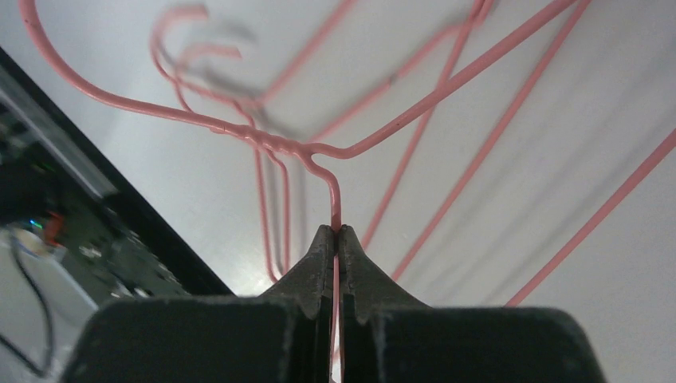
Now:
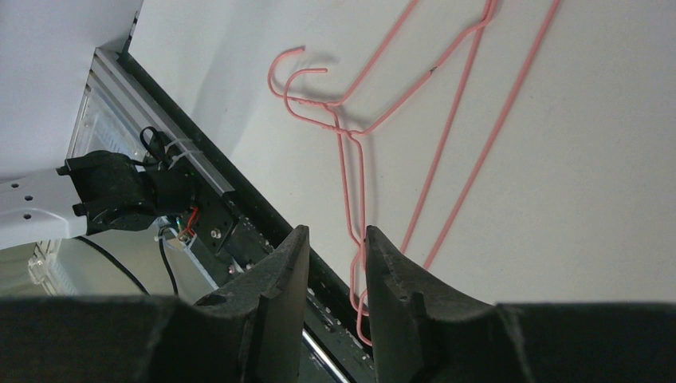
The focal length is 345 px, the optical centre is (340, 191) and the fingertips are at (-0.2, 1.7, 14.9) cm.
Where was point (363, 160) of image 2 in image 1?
[288, 187]
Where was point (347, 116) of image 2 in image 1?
[269, 123]
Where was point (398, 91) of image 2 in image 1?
[342, 100]
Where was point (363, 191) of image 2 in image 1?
[287, 224]
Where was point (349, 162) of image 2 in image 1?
[270, 186]
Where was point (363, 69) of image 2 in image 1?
[294, 60]
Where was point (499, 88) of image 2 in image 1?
[480, 122]
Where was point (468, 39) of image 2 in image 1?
[447, 42]
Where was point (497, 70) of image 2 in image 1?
[481, 96]
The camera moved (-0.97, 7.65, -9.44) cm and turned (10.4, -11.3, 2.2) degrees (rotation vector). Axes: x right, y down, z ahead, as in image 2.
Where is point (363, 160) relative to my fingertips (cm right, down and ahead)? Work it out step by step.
Match in image 1: (288, 187)
Lens distortion: small
Without the rotation = (288, 187) rotated by (-10.4, 11.3, -2.2) degrees = (357, 251)
Shift in y = 251 - 160 = 91 px
Pixels from centre = 251 - 191 = 60 px
Depth = (focal length · move down - pixels from centre · move ahead) / shift = (345 · 7.65 - 60 · (-9.44)) / 91 = (2639.25 - (-566.4)) / 91 = 3205.65 / 91 = 35.2 cm
Right of the camera = (x - centre x) · depth / focal length = (363 - 340) · 35.2 / 345 = 2.3 cm
Down from the camera = (y - centre y) · depth / focal length = (160 - 191) · 35.2 / 345 = -3.2 cm
Offset = (right, down, depth) - fingertips = (2.3, -3.2, 35.2) - (-0.2, 1.7, 14.9) = (2.5, -4.9, 20.3) cm
Would closing now pinch that exact spot? no
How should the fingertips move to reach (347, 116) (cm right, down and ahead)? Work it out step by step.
Match in image 1: (269, 123)
Lens distortion: small
Without the rotation = (269, 123) rotated by (-10.4, 11.3, -2.2) degrees = (338, 189)
Shift in y = 189 - 116 = 73 px
Pixels from centre = 189 - 191 = -2 px
Depth = (focal length · move down - pixels from centre · move ahead) / shift = (345 · 7.65 - (-2) · (-9.44)) / 73 = (2639.25 - 18.88) / 73 = 2620.37 / 73 = 35.9 cm
Right of the camera ≈ 0.6 cm
Down from the camera ≈ -7.9 cm
Offset = (right, down, depth) - fingertips = (0.6, -7.9, 35.9) - (-0.2, 1.7, 14.9) = (0.8, -9.6, 21.0) cm
Would closing now pinch that exact spot? no
